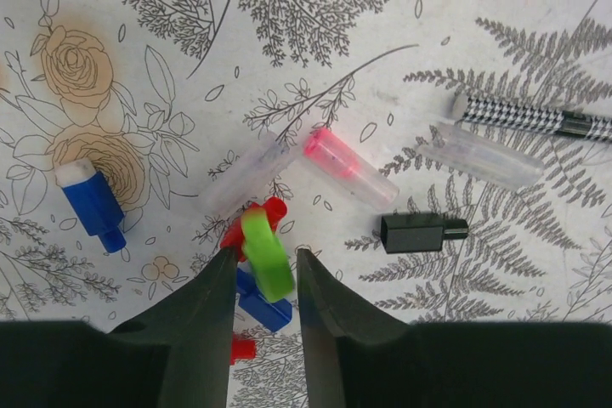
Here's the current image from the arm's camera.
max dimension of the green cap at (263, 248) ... 0.036 meters
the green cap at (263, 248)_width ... 0.013 meters
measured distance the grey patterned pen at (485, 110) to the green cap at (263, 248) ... 0.095 meters
